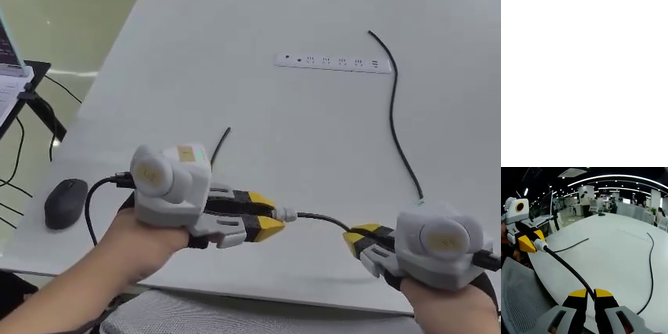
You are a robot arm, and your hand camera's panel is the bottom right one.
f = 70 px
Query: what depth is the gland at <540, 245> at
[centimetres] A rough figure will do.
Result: 11 cm.
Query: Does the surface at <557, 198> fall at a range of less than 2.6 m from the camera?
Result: No.
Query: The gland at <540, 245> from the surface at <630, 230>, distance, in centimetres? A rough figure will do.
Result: 63 cm.
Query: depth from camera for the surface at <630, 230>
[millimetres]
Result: 507 mm.
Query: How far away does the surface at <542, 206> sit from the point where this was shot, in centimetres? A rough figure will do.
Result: 63 cm.
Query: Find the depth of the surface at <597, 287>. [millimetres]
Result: 215 mm.
